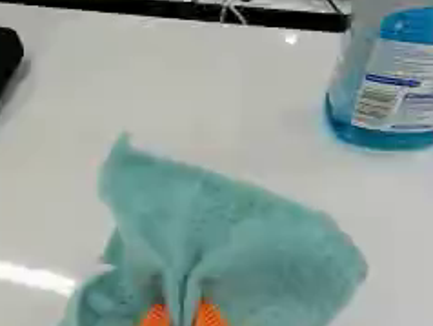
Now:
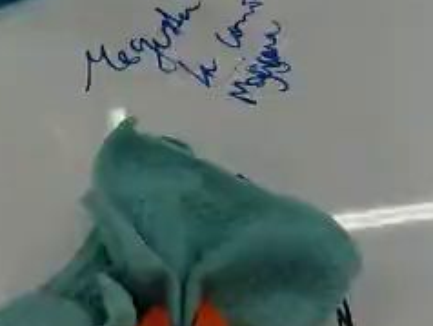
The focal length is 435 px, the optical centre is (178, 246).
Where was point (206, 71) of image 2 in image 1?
out of view
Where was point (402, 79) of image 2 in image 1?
out of view
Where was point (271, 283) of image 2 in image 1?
moved
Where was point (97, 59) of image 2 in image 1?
out of view
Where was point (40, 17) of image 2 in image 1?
out of view
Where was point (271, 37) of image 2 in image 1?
out of view
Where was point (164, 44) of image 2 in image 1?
out of view
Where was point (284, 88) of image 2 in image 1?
out of view
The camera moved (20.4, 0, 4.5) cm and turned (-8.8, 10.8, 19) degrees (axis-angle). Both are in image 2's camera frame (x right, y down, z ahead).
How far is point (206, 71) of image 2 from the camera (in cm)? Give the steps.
Match in image 1: out of view, so can't triangulate
Depth by eye ≈ 29.3 cm
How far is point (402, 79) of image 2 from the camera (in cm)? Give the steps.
Match in image 1: out of view, so can't triangulate
Depth by eye ≈ 28.3 cm
